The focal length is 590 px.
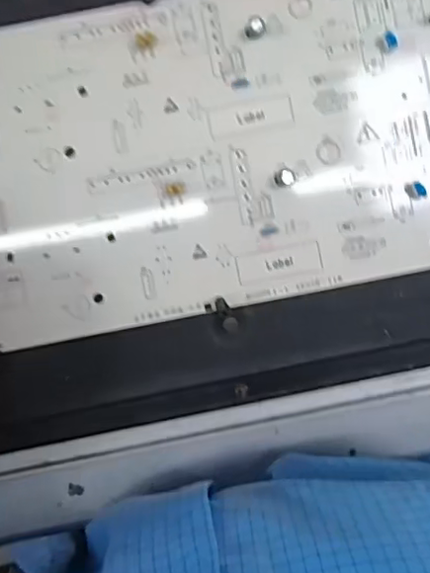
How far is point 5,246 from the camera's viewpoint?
1.079ft

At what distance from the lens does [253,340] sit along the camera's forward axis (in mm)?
333

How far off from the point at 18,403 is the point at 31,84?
0.571ft

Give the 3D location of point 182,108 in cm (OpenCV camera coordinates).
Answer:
(-1.8, -10.0, 31.6)

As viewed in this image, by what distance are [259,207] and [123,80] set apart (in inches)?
4.07

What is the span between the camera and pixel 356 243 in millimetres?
325

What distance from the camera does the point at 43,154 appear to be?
0.32 metres

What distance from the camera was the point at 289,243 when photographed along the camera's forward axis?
326 millimetres

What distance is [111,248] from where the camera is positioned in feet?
1.08

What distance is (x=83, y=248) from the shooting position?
12.96 inches

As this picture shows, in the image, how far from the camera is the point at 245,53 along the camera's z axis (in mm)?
311

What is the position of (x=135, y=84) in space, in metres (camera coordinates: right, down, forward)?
(-0.043, -0.114, 0.315)

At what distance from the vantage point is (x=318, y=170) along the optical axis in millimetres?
319

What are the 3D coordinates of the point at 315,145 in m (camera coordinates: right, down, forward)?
(0.056, -0.080, 0.317)

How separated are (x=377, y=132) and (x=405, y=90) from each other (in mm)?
28

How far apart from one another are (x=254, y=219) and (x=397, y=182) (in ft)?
0.27

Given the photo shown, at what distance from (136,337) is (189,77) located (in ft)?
0.48

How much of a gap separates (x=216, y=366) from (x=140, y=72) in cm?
16.7
